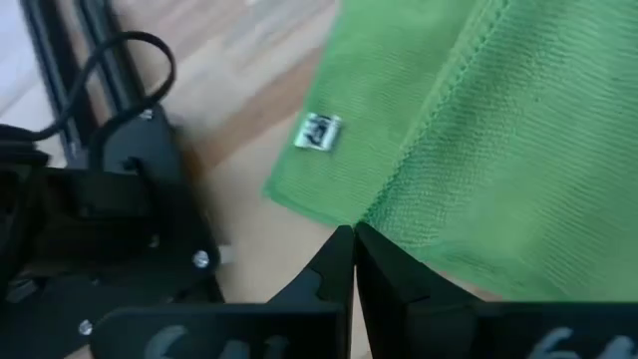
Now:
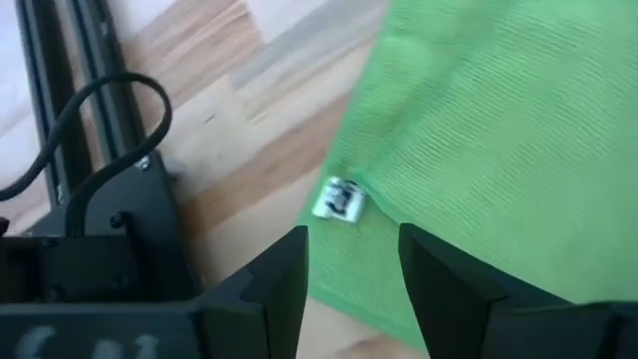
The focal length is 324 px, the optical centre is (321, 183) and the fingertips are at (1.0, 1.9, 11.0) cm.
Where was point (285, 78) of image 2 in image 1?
[268, 36]
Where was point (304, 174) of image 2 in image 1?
[286, 117]
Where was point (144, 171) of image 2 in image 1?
[148, 121]
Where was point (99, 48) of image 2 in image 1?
[98, 17]
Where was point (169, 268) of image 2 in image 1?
[177, 201]
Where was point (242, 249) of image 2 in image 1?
[237, 185]
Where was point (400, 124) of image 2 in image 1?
[366, 66]
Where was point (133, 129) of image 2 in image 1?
[135, 88]
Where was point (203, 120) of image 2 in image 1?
[198, 76]
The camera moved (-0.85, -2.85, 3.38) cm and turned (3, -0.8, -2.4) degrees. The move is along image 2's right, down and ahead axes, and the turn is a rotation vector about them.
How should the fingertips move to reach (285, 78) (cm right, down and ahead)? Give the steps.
Same point in image 1: (268, 36)
Lens distortion: small
With the camera's turn undone = (268, 36) rotated by (-3, 0.8, 2.4) degrees = (279, 54)
Shift in y = 54 - 78 = -24 px
Pixels from centre = 54 - 183 = -129 px
Depth = (focal length * move down - pixels from centre * move ahead) / shift = (324 * (-2.85) - (-129) * 3.38) / (-24) = (-923.4 - (-436.02)) / (-24) = -487.38 / (-24) = 20.3 cm
Right of the camera = (x - centre x) * depth / focal length = (285 - 321) * 20.3 / 324 = -2.3 cm
Down from the camera = (y - centre y) * depth / focal length = (78 - 183) * 20.3 / 324 = -6.6 cm
From the fingertips = (right, down, depth) - fingertips = (-2.3, -6.6, 20.3) - (1.0, 1.9, 11.0) = (-3.3, -8.5, 9.3) cm
Is that point where the fingertips would close? no
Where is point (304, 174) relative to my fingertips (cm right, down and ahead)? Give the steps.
Same point in image 1: (286, 117)
Lens distortion: small
With the camera's turn undone = (286, 117) rotated by (-3, 0.8, 2.4) degrees = (293, 133)
Shift in y = 133 - 174 = -41 px
Pixels from centre = 133 - 183 = -50 px
Depth = (focal length * move down - pixels from centre * move ahead) / shift = (324 * (-2.85) - (-50) * 3.38) / (-41) = (-923.4 - (-169)) / (-41) = -754.4 / (-41) = 18.4 cm
Right of the camera = (x - centre x) * depth / focal length = (304 - 321) * 18.4 / 324 = -1.0 cm
Down from the camera = (y - centre y) * depth / focal length = (174 - 183) * 18.4 / 324 = -0.5 cm
From the fingertips = (right, down, depth) - fingertips = (-1.0, -0.5, 18.4) - (1.0, 1.9, 11.0) = (-2.0, -2.4, 7.4) cm
Is that point where the fingertips would close? no
